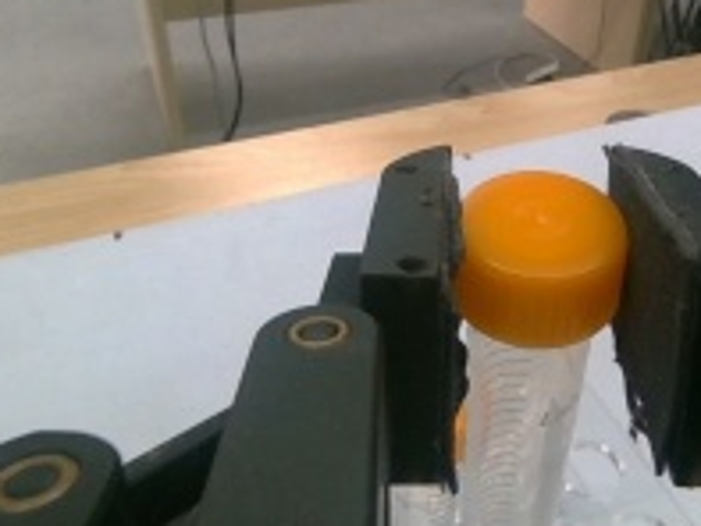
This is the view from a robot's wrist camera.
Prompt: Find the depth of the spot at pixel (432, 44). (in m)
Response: 2.2m

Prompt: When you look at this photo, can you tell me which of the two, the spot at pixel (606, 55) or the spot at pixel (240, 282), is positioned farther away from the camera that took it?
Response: the spot at pixel (606, 55)

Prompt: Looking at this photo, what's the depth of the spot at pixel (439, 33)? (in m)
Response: 2.3m

